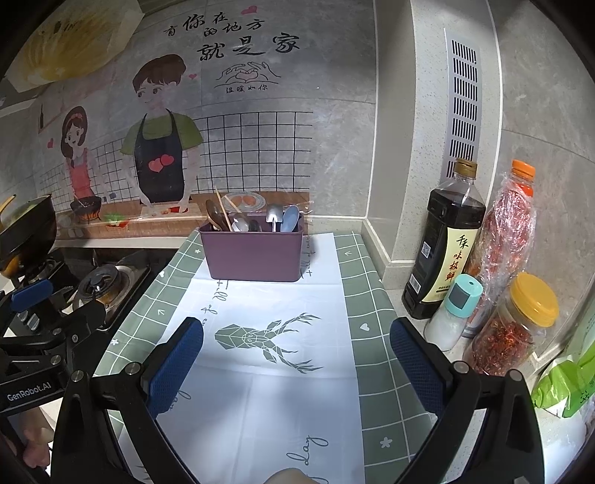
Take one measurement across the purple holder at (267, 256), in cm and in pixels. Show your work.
Physical size ≈ 17.9 cm
Edge pixels: (203, 245), (301, 248)
Apparent size = √((301 - 203)² + (248 - 245)²) = 98 px
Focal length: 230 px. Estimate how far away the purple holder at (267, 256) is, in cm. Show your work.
Depth = focal length · physical size / apparent size = 230 · 17.9 / 98 = 42.0 cm
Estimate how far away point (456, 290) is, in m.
0.249
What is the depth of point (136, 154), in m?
0.473
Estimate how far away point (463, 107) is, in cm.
24.1
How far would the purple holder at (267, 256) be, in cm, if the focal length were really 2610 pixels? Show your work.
Depth = focal length · physical size / apparent size = 2610 · 17.9 / 98 = 476.7 cm
